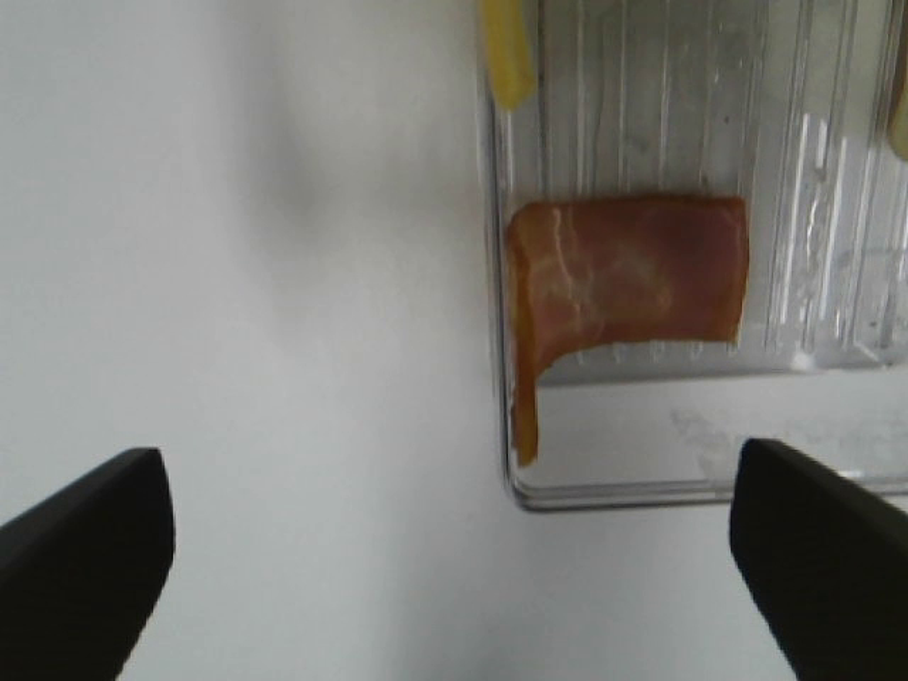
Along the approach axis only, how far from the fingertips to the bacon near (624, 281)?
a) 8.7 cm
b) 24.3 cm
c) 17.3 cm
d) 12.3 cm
a)
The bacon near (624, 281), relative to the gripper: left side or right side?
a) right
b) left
a)
